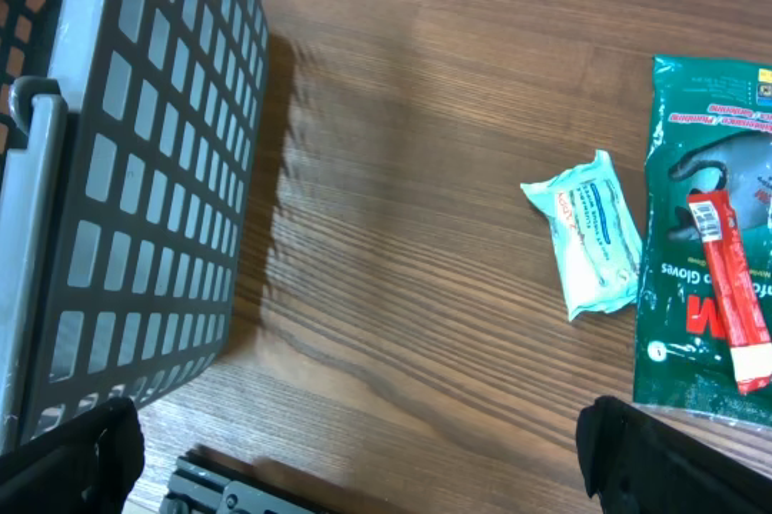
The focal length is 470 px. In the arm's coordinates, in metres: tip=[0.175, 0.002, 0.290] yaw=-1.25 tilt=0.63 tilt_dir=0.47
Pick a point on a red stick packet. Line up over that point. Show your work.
Red stick packet: at (755, 359)
Going straight down, the gripper lands at: (403, 356)
Error right in the image ~ 0.264 m
Error up in the image ~ 0.001 m
Image right, in the arm's axes = (cos(yaw), sin(yaw)) = (cos(-1.25), sin(-1.25)) = (0.315, -0.949)
Image up, in the arm's axes = (-sin(yaw), cos(yaw)) = (0.949, 0.315)
Move = error right * image right + error up * image up = 0.264 * (0.315, -0.949) + 0.001 * (0.949, 0.315) = (0.084, -0.250) m
Target = tip + move = (0.175, 0.002) + (0.084, -0.250) = (0.259, -0.248) m
Distance to move = sqrt(0.084**2 + (-0.250)**2) = 0.264 m
Already lined up (within 0.02 m)? 0.264 >= 0.02, so no
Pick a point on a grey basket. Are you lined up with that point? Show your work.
Grey basket: at (110, 237)
Going straight down, the gripper lands at: (403, 356)
Error right in the image ~ -0.121 m
Error up in the image ~ 0.058 m
Image right, in the arm's axes = (cos(yaw), sin(yaw)) = (cos(-1.25), sin(-1.25)) = (0.315, -0.949)
Image up, in the arm's axes = (-sin(yaw), cos(yaw)) = (0.949, 0.315)
Move = error right * image right + error up * image up = -0.121 * (0.315, -0.949) + 0.058 * (0.949, 0.315) = (0.017, 0.133) m
Target = tip + move = (0.175, 0.002) + (0.017, 0.133) = (0.192, 0.135) m
Distance to move = sqrt(0.017**2 + 0.133**2) = 0.134 m
Lined up (within 0.02 m)? 0.134 >= 0.02, so no
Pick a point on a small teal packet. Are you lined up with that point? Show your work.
Small teal packet: at (581, 202)
Going straight down, the gripper lands at: (403, 356)
Error right in the image ~ 0.139 m
Error up in the image ~ 0.121 m
Image right, in the arm's axes = (cos(yaw), sin(yaw)) = (cos(-1.25), sin(-1.25)) = (0.315, -0.949)
Image up, in the arm's axes = (-sin(yaw), cos(yaw)) = (0.949, 0.315)
Move = error right * image right + error up * image up = 0.139 * (0.315, -0.949) + 0.121 * (0.949, 0.315) = (0.159, -0.094) m
Target = tip + move = (0.175, 0.002) + (0.159, -0.094) = (0.334, -0.092) m
Distance to move = sqrt(0.159**2 + (-0.094)**2) = 0.185 m
Lined up (within 0.02 m)? 0.185 >= 0.02, so no
